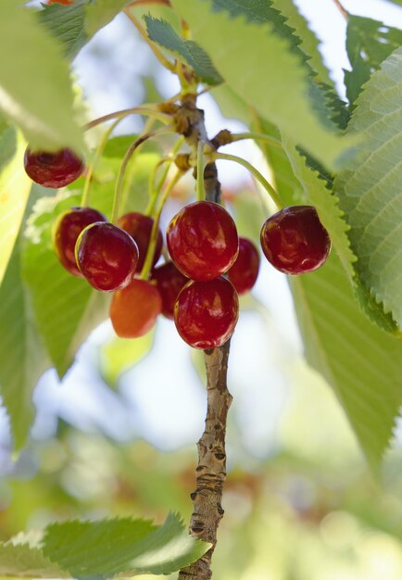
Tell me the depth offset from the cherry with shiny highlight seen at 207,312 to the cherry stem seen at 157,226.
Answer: About 2.4 inches.
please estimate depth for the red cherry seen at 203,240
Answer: About 14.0 inches.
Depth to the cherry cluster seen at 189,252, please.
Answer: About 14.1 inches.
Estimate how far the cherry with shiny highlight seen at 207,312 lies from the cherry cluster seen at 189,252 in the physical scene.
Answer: About 0.7 inches.
